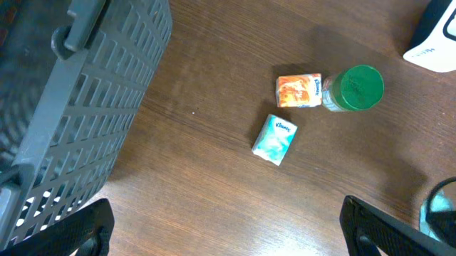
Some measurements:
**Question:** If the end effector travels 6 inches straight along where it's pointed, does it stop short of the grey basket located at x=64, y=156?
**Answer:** No.

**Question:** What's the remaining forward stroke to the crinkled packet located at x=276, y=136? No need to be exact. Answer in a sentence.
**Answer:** The gripper's remaining advance to be level with the crinkled packet located at x=276, y=136 is 11 inches.

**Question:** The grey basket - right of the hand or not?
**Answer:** No.

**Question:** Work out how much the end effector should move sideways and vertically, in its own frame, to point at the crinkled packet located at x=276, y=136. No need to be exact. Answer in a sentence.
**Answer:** The sideways and vertical offset from the gripper's axis to the crinkled packet located at x=276, y=136 is 3 inches to the right and 4 inches down.

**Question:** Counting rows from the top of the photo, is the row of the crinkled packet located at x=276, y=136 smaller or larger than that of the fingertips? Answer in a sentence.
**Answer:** The row number is smaller for the crinkled packet located at x=276, y=136.

